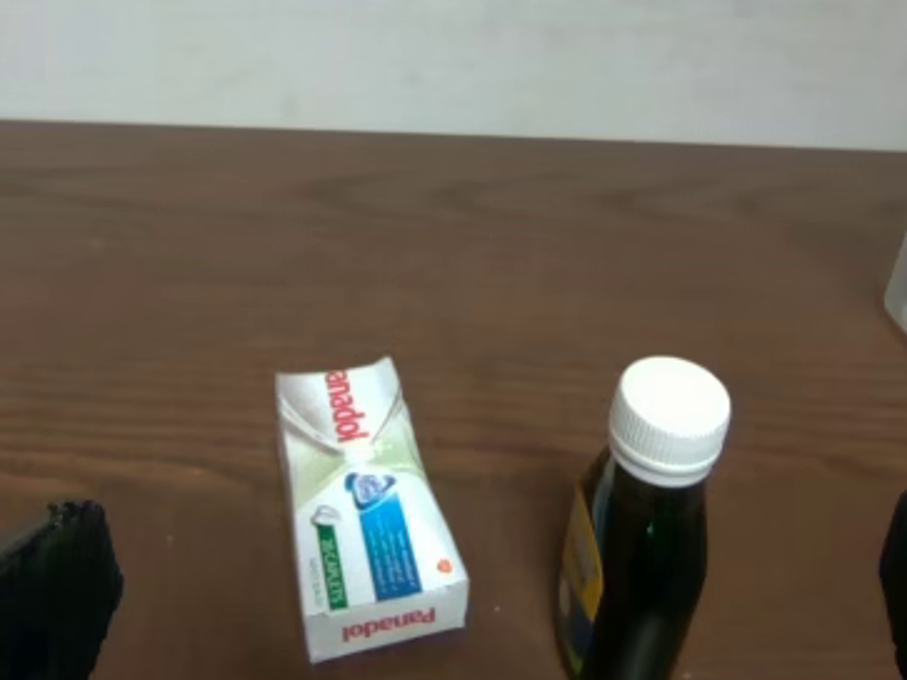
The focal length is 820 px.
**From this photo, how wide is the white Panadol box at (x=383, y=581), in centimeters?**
4.6 cm

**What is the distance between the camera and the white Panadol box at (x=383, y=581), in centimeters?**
24.8 cm

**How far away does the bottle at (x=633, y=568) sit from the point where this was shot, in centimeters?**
22.0 cm

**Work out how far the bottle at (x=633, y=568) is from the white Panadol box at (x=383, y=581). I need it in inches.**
3.1 in

